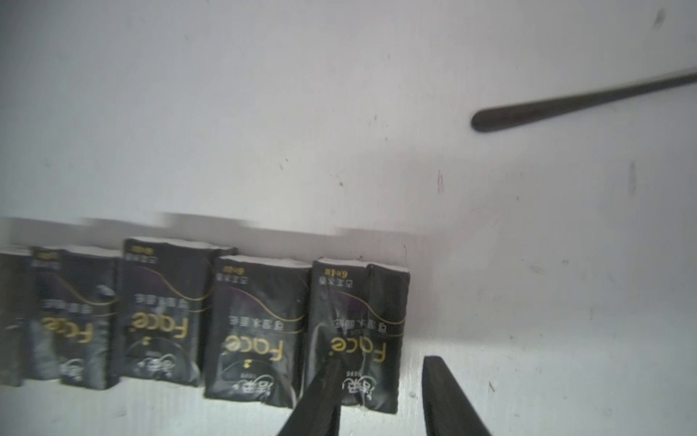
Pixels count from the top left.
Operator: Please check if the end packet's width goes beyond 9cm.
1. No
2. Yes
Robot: 1. No
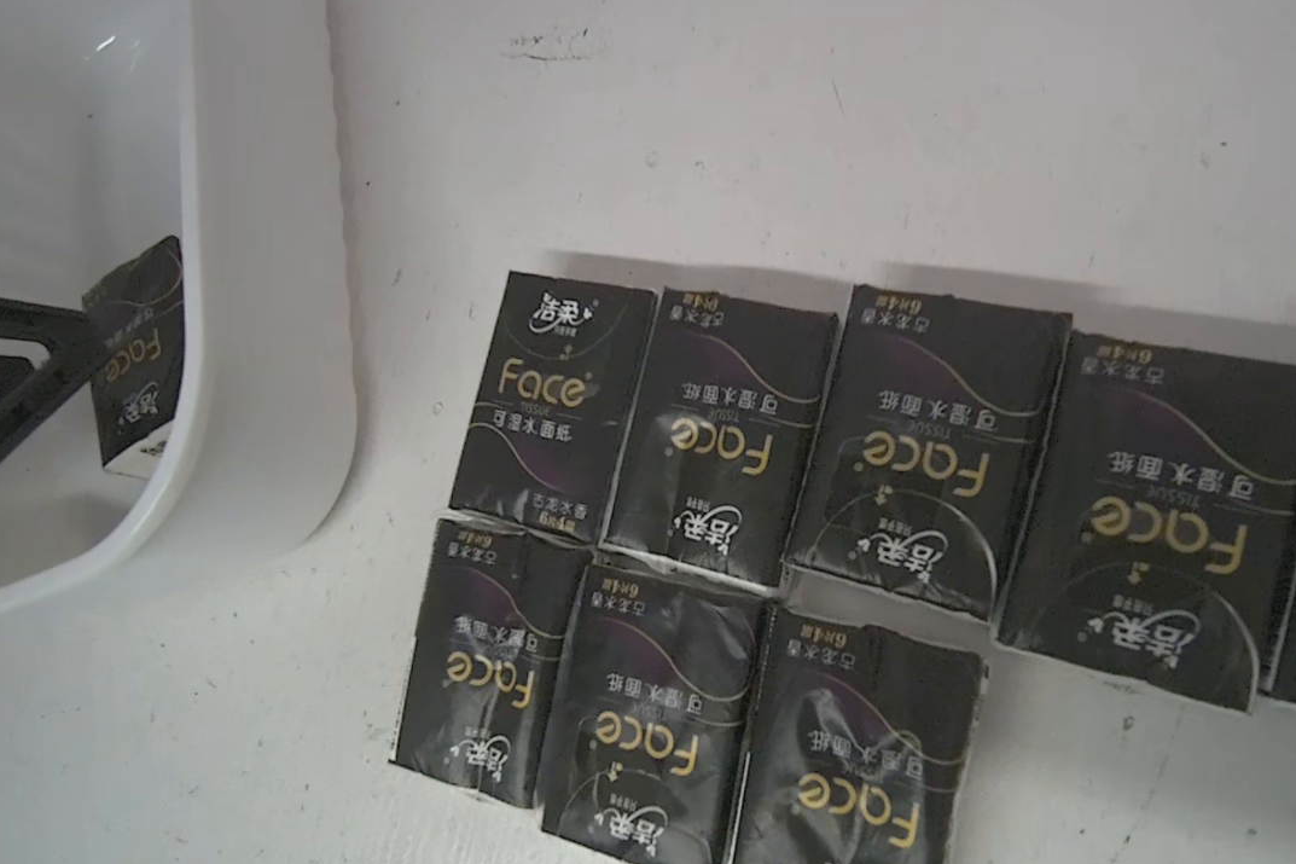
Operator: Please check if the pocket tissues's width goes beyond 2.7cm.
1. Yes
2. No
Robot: 1. Yes
